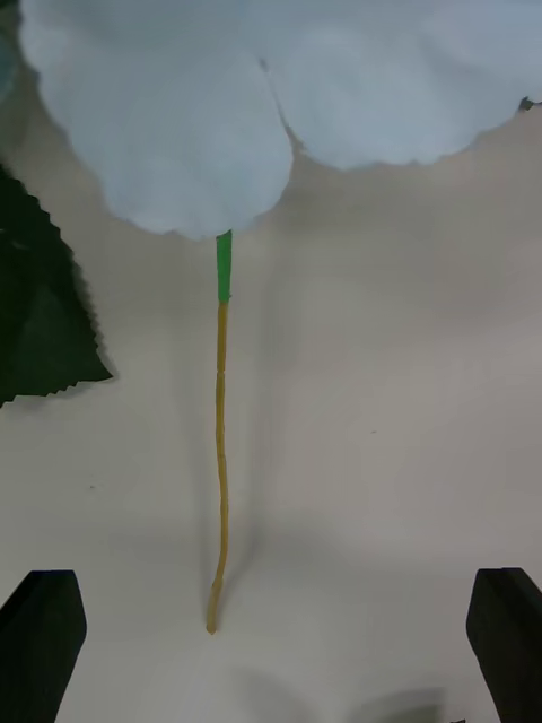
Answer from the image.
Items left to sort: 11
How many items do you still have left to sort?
11 items
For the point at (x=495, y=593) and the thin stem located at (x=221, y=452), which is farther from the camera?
thin stem located at (x=221, y=452)
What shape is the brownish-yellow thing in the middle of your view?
Long, thin and slightly bent
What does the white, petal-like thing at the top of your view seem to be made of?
Thin fabric or paper
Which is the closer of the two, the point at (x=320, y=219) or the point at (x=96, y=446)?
point at (x=320, y=219)
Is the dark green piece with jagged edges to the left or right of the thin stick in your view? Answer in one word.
Left
